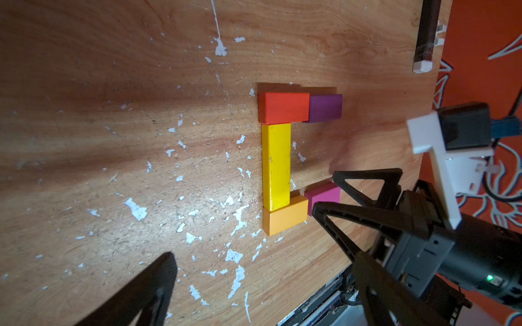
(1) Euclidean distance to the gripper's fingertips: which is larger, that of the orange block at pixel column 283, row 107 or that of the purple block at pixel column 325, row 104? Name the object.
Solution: the purple block
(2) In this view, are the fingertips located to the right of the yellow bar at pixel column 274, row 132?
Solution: no
